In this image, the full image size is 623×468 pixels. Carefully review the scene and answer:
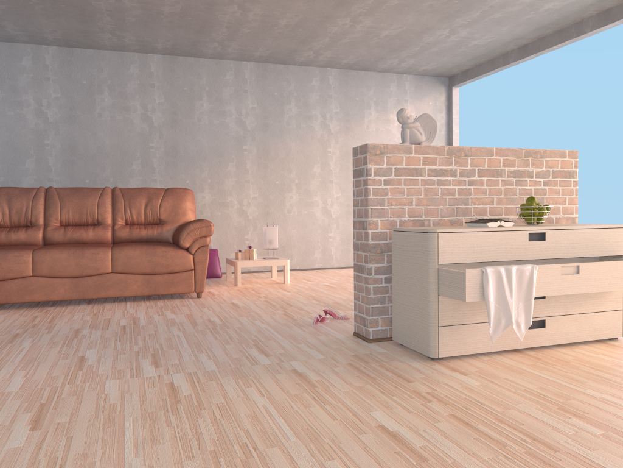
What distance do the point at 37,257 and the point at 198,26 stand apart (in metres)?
2.57

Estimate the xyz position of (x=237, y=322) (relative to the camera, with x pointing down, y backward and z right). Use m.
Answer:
(0.57, -3.48, -0.48)

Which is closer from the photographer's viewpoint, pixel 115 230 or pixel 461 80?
pixel 115 230

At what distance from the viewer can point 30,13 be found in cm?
472

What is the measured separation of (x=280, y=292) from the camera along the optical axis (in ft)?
15.6

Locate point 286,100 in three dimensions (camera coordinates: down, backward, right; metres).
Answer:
(-1.59, -6.46, -0.30)

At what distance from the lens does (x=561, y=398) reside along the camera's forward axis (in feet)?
6.53

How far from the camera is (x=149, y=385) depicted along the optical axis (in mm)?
2202

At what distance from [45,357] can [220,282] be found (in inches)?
114

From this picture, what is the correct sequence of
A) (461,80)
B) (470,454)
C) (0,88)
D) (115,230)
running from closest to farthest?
1. (470,454)
2. (115,230)
3. (0,88)
4. (461,80)

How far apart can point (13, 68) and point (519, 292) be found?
5423 mm

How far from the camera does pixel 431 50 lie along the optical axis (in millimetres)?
5966

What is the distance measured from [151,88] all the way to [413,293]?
175 inches

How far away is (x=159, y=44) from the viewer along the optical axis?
563 centimetres

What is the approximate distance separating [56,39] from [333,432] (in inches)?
206

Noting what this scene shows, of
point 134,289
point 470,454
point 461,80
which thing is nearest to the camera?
point 470,454

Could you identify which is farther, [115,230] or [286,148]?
[286,148]

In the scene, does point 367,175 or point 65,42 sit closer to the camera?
point 367,175

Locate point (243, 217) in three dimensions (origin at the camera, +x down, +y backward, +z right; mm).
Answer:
(-197, -6337, -804)

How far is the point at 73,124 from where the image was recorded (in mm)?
5718

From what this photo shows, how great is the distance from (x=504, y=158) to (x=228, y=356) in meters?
1.90

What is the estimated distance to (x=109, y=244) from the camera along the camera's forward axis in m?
4.74

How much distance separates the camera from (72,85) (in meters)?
5.70
